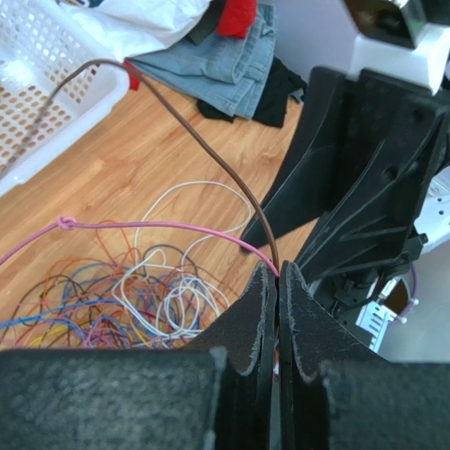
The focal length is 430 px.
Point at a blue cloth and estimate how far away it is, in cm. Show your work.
Location: (214, 70)
Opposite edges: (205, 39), (238, 115)
Apparent size = √((238 − 205)² + (115 − 39)²) = 83 px
Real size ≈ 13.5 cm
Depth = focal length × real size ÷ apparent size = 430 × 13.5 ÷ 83 = 69.9 cm
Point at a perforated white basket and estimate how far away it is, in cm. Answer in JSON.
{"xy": [31, 39], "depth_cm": 53.9}
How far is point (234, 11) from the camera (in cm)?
61.6
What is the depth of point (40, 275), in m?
0.474
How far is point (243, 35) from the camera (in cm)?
67.8
